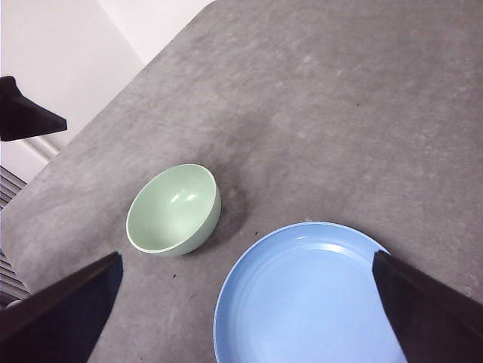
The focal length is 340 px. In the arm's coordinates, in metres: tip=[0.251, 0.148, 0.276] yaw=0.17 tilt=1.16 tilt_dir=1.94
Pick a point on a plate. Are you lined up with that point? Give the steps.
Plate: pixel (302, 296)
Going straight down, the gripper lands: below the picture
Offset right in the picture ≈ -0.044 m
Offset up in the picture ≈ 0.095 m
Picture right, in the arm's axes = (cos(yaw), sin(yaw)) = (cos(0.17), sin(0.17)) = (0.986, 0.169)
Picture up, in the arm's axes = (-sin(yaw), cos(yaw)) = (-0.169, 0.986)
Move = offset right × picture right + offset up × picture up = -0.044 × (0.986, 0.169) + 0.095 × (-0.169, 0.986) = (-0.059, 0.086) m
Goal = tip + move = (0.251, 0.148) + (-0.059, 0.086) = (0.192, 0.234) m
Distance to move = √((-0.059)² + 0.086²) = 0.104 m
Lined up (within 0.02 m)? 0.104 ≥ 0.02, so no
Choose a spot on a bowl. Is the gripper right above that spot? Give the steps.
Bowl: pixel (172, 209)
Going straight down, the gripper lands: below the picture
Offset right in the picture ≈ -0.229 m
Offset up in the picture ≈ 0.262 m
Picture right, in the arm's axes = (cos(yaw), sin(yaw)) = (cos(0.17), sin(0.17)) = (0.986, 0.169)
Picture up, in the arm's axes = (-sin(yaw), cos(yaw)) = (-0.169, 0.986)
Move = offset right × picture right + offset up × picture up = -0.229 × (0.986, 0.169) + 0.262 × (-0.169, 0.986) = (-0.270, 0.220) m
Goal = tip + move = (0.251, 0.148) + (-0.270, 0.220) = (-0.019, 0.368) m
Distance to move = √((-0.270)² + 0.220²) = 0.348 m
Lined up (within 0.02 m)? 0.348 ≥ 0.02, so no
